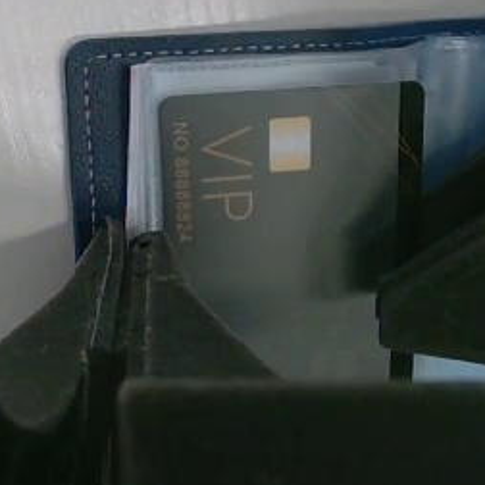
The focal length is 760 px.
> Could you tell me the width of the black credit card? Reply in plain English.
Probably around 55 mm.
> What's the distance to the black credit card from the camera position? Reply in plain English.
About 152 mm.
